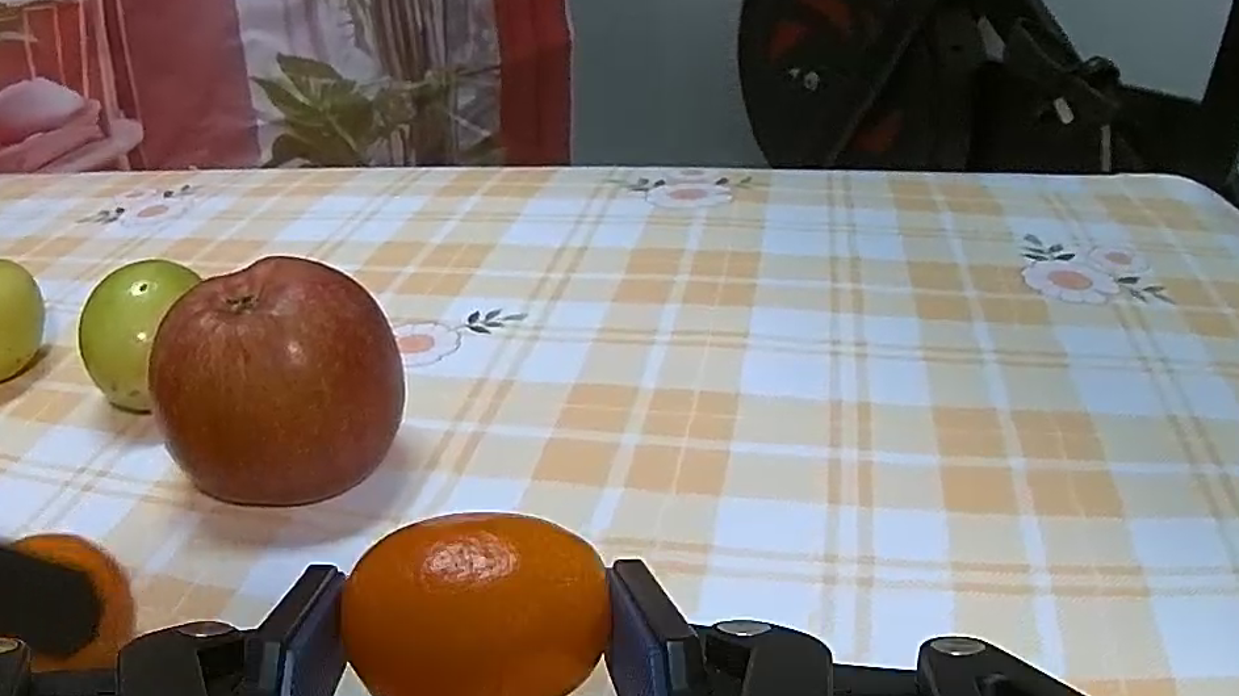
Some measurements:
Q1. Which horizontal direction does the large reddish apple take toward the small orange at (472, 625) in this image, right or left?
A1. right

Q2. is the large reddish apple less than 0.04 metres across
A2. no

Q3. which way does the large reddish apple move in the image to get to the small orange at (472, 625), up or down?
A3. down

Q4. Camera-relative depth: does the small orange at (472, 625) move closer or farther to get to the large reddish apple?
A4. farther

